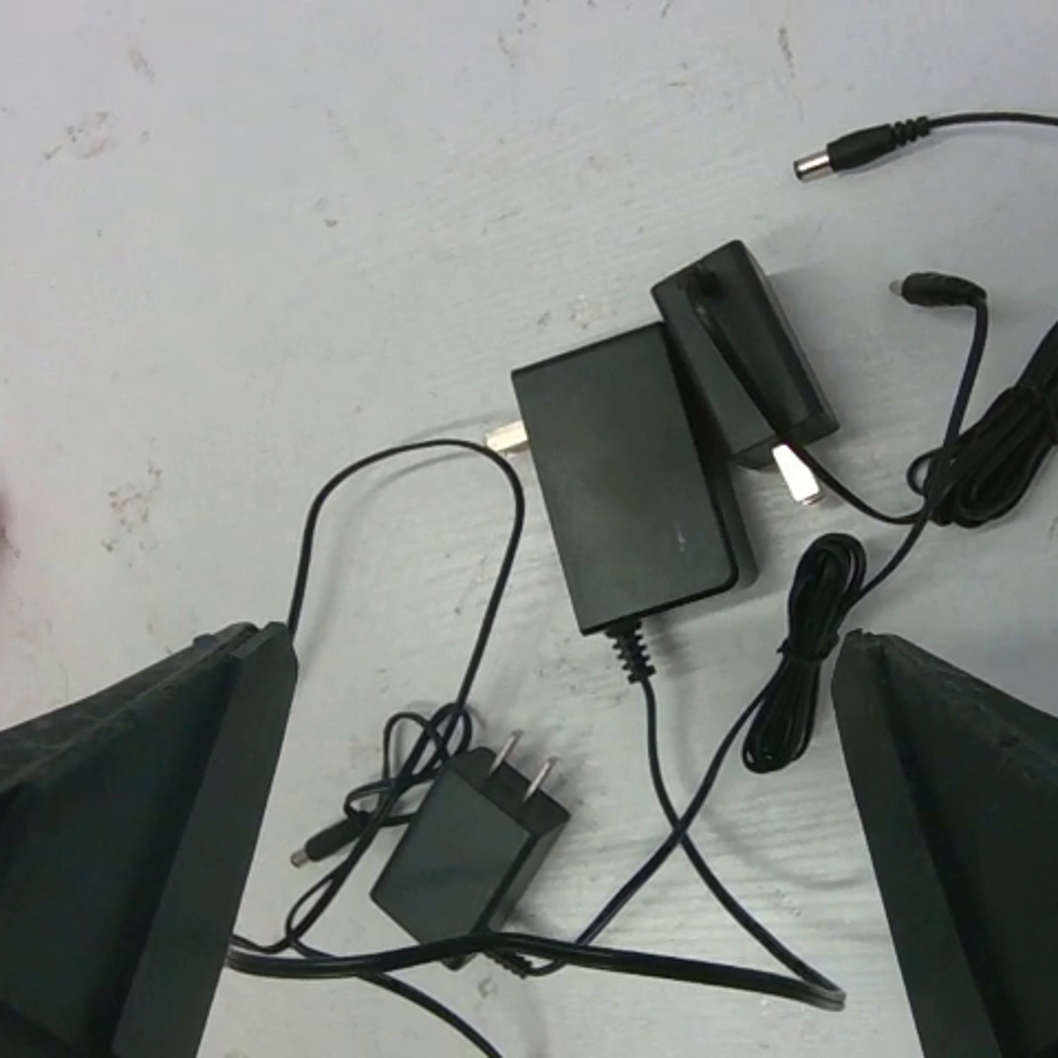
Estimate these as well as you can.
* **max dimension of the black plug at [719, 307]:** 6 centimeters
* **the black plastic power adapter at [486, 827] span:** 5 centimeters
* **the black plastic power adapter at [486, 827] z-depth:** 26 centimeters
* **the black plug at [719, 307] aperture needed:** 3 centimeters
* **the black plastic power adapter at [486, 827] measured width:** 4 centimeters
